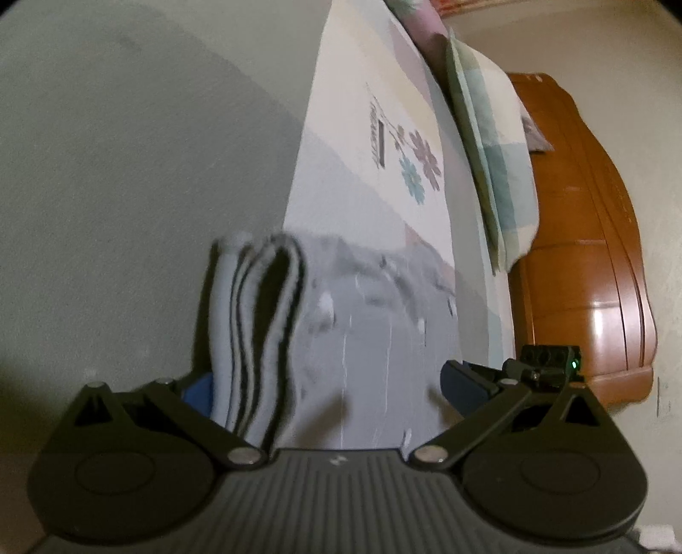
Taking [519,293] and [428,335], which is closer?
[428,335]

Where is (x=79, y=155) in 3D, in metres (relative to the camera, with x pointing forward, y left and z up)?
(0.086, 0.103, 0.053)

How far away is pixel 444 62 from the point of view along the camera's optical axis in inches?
27.46

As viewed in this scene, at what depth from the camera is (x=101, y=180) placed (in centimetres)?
9.5

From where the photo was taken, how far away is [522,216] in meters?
0.754

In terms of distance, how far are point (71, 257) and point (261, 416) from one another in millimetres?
94

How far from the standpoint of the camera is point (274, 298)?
0.420 feet

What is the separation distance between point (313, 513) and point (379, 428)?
0.175 meters

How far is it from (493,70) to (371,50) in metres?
0.589

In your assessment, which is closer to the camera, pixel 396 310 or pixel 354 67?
pixel 396 310

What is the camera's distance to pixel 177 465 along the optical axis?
0.166ft

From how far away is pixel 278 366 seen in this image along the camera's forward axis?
129 mm

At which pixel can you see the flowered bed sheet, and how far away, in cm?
(353,128), 26.9 cm

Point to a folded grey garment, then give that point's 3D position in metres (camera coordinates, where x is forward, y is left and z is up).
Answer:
(362,341), at (0.199, -0.015, -0.032)

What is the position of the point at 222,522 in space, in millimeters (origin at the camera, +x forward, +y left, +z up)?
(39, 19, -37)

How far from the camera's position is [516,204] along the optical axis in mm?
746

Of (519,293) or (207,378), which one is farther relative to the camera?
(519,293)

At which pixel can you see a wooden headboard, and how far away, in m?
(588, 255), 0.943 m

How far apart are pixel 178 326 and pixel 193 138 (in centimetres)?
9.1

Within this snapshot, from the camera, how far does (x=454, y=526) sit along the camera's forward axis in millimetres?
38
